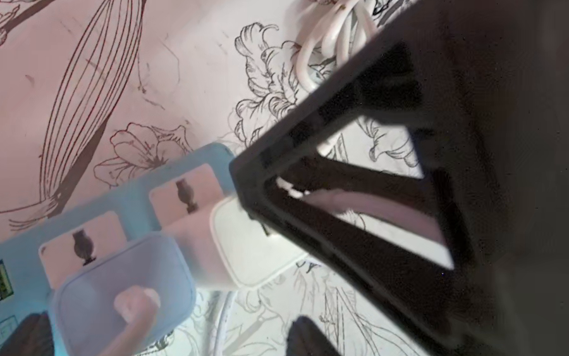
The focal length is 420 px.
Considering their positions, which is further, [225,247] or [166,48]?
[166,48]

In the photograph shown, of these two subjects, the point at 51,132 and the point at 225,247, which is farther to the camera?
the point at 51,132

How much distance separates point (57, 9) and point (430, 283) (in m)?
0.215

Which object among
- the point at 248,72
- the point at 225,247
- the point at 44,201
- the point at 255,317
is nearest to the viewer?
the point at 225,247

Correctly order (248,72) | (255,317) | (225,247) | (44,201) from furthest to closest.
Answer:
(248,72), (255,317), (44,201), (225,247)

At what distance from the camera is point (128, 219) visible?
17.7 centimetres

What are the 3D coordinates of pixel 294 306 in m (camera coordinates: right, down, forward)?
(0.002, 0.061, 0.244)

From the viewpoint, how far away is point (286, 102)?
275 mm

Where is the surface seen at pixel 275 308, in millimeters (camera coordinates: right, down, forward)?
(-8, 61, 238)

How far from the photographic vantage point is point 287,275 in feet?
0.808

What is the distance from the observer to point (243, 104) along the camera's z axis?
25.8 centimetres

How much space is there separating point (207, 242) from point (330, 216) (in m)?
0.042

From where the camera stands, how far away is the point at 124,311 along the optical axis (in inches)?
5.00

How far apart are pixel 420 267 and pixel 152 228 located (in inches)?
4.48

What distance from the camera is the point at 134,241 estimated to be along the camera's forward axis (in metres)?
0.137

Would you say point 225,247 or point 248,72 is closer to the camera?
point 225,247

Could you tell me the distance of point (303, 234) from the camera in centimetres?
12.0

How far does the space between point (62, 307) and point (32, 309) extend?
0.140 ft

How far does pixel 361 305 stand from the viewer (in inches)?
10.47

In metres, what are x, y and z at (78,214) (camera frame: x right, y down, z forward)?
(-0.085, 0.015, 0.166)

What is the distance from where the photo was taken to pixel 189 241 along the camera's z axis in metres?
0.145

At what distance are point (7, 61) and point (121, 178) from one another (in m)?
0.083
